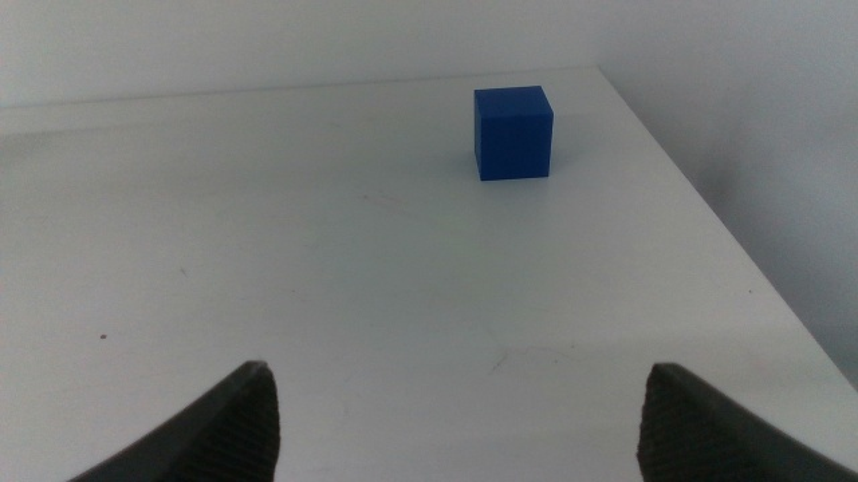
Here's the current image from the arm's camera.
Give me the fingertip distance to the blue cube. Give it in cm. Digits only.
33.1
